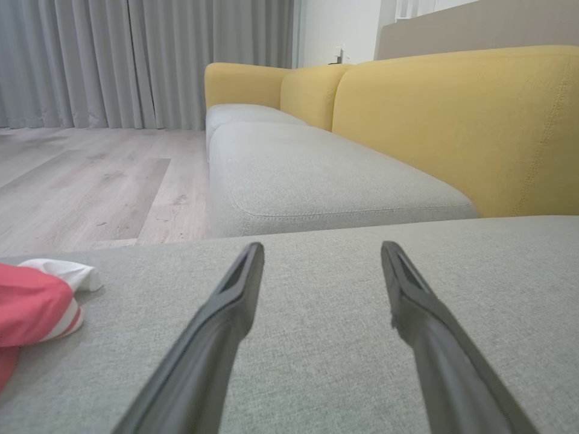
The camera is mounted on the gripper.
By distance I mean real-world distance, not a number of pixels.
Q: need distance the point at (x=134, y=107) to the point at (x=530, y=294)
Round it.
A: 374 cm
Q: I need to know: is the point at (x=397, y=235) nearer the camera than the point at (x=134, y=107) is? (yes/no)
A: yes
Q: How far back from the lens is the point at (x=530, y=294)? Round it.
A: 23 cm
Q: Depth ordering question: the point at (x=567, y=20) in front of the point at (x=310, y=272) relative to the camera? (yes/no)
A: no
Q: Give me the range from the camera to the point at (x=175, y=163). Round it.
A: 209 cm
Q: Camera distance of the point at (x=10, y=79)? Round it.
A: 292 cm
